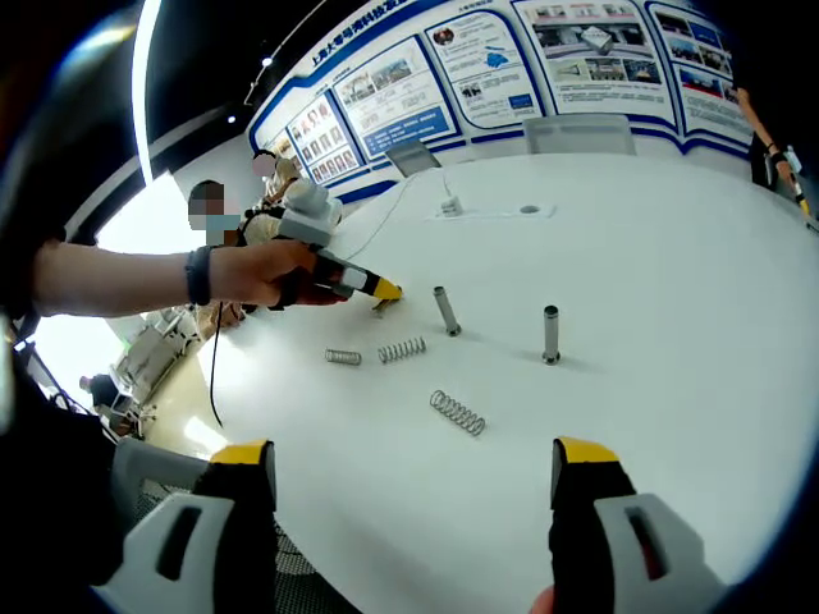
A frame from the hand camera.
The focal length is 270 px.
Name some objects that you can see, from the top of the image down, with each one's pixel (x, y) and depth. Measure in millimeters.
1. wall poster: [394, 97]; 1856 mm
2. gray chair: [570, 133]; 680 mm
3. wall poster: [319, 134]; 2598 mm
4. gray chair: [410, 157]; 1838 mm
5. white power adapter: [451, 207]; 521 mm
6. black wristband: [197, 265]; 197 mm
7. metal cylindrical rod: [452, 326]; 279 mm
8. metal spring: [406, 349]; 289 mm
9. metal cylindrical rod: [550, 356]; 208 mm
10. metal spring: [355, 358]; 303 mm
11. metal spring: [442, 402]; 216 mm

